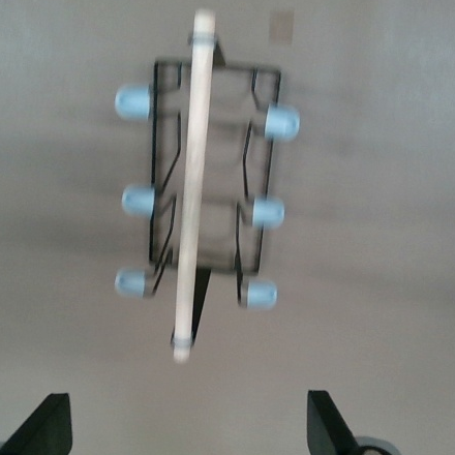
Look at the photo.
Query: Check whether the blue cup at (133, 97) lies right of the TCP. Format: JSON
Result: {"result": false}
Query: Estimate how far from the lens the blue cup at (133, 97) is. Measure in centimeters. Format: JSON
Result: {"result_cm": 28.2}
